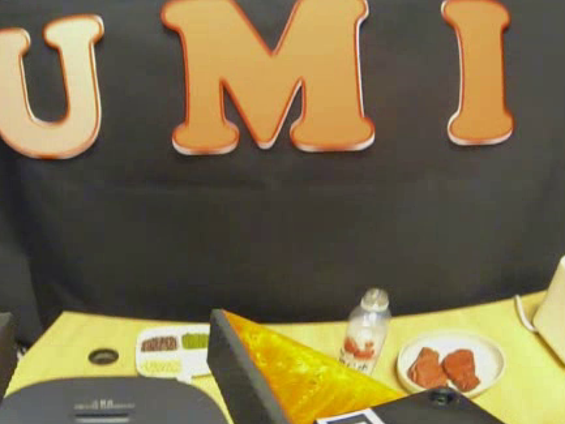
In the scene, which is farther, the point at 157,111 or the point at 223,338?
the point at 157,111

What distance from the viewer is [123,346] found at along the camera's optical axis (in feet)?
2.42

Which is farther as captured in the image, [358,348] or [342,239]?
[342,239]

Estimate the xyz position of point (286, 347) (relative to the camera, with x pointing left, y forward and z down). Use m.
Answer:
(-0.005, 0.135, 0.051)

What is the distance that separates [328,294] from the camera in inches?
33.65

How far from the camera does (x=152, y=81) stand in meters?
0.68

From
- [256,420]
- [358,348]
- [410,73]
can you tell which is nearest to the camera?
[256,420]

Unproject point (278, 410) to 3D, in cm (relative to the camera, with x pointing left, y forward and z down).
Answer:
(-0.4, 9.8, 5.7)

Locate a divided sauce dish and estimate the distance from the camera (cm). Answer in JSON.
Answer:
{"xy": [172, 347], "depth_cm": 71.6}

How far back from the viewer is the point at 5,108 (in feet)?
2.37

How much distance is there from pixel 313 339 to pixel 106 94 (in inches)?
25.88

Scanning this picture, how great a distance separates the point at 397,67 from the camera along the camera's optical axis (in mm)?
685

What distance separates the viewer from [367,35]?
0.66 metres

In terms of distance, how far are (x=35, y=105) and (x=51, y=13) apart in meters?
0.23

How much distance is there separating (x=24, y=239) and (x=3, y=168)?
222 mm

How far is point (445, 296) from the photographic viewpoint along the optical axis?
2.812 ft

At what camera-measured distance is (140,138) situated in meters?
0.73

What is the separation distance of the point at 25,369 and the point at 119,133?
1.800 feet
